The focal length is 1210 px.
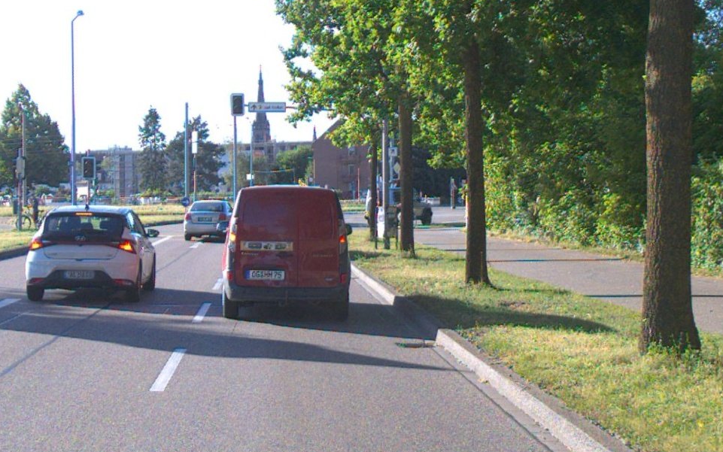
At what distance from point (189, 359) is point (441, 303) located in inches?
232

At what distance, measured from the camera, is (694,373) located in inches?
398

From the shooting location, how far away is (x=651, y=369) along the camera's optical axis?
10.3 m

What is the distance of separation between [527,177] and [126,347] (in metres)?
28.2

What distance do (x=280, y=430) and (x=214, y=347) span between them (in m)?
5.11

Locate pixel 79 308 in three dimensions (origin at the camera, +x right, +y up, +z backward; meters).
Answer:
(-4.15, -1.16, -17.70)

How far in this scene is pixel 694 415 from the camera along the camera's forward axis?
26.6ft

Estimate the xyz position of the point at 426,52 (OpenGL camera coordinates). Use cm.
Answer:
(108, 278, -2040)

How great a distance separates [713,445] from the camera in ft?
23.3

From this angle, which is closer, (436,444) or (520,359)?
(436,444)

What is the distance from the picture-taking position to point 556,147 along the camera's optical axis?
33327mm

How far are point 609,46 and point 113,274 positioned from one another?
789 cm

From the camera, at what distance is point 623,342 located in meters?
12.4

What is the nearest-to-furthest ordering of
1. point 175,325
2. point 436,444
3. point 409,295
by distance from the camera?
point 436,444 < point 175,325 < point 409,295

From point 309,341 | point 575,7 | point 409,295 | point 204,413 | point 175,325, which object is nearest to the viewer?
point 204,413

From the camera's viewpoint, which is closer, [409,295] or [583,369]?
[583,369]

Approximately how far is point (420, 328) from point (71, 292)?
5402 mm

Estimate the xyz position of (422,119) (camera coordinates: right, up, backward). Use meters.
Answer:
(1.63, 2.75, -32.79)

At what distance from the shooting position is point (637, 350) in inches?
426

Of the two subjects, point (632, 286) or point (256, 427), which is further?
point (632, 286)

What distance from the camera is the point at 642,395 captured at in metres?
9.04

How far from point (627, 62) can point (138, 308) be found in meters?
7.88

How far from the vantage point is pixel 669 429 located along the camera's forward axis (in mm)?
7743
